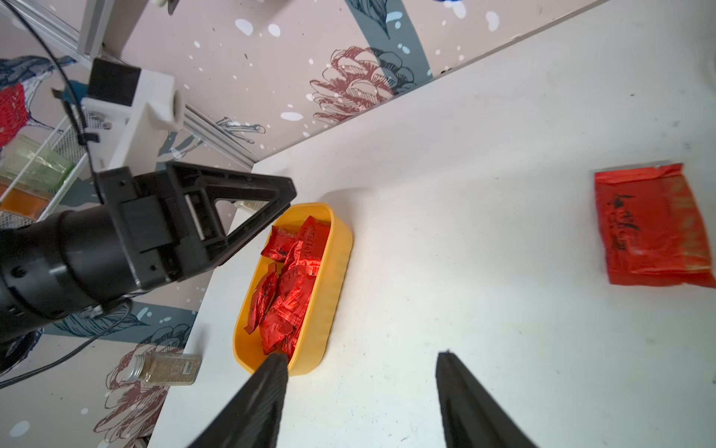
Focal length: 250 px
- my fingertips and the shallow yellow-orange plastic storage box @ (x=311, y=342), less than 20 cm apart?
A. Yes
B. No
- B.
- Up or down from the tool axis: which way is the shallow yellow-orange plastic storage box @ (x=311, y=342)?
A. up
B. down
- B.
